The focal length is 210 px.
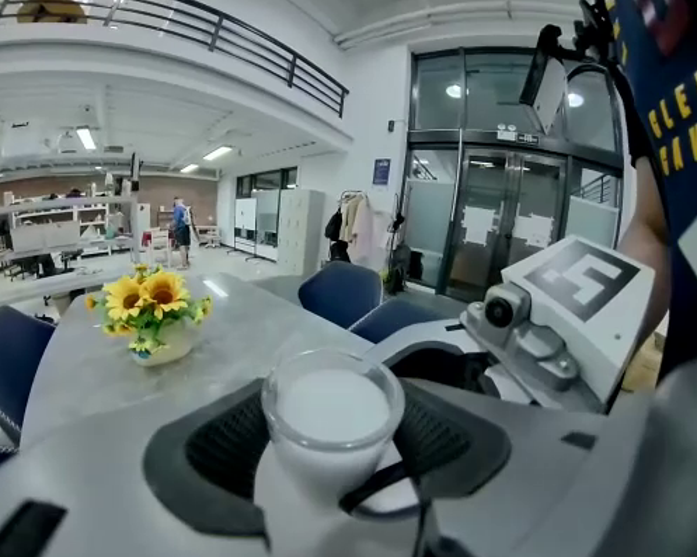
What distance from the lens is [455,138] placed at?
294.6 cm

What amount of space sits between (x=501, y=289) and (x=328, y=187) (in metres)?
4.438

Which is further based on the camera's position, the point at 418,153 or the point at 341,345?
the point at 418,153

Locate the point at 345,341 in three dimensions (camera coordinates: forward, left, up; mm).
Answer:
(512, 6, -156)

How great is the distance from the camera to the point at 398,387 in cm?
8.1

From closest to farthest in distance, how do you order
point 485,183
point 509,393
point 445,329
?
point 509,393 → point 445,329 → point 485,183

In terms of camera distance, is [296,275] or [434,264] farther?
[296,275]

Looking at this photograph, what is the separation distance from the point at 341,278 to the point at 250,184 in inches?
225.08

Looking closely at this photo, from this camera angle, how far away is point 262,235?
5255 millimetres

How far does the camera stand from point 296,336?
500 millimetres

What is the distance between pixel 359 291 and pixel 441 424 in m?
0.835

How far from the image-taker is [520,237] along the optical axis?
2781 mm

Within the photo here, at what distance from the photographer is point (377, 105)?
10.694 feet

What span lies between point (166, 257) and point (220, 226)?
7.846 ft

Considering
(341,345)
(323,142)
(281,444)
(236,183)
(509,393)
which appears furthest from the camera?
(236,183)

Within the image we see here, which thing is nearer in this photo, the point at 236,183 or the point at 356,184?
the point at 356,184

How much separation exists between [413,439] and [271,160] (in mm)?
5896

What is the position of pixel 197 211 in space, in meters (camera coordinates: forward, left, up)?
(5.392, 4.582, 2.085)

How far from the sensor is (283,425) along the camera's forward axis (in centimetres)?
6.5

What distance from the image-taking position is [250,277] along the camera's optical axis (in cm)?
390.6

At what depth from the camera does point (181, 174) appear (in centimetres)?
487.4

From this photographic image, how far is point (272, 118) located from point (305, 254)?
2.484 m

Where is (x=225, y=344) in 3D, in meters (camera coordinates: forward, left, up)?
(0.413, 0.272, -0.148)
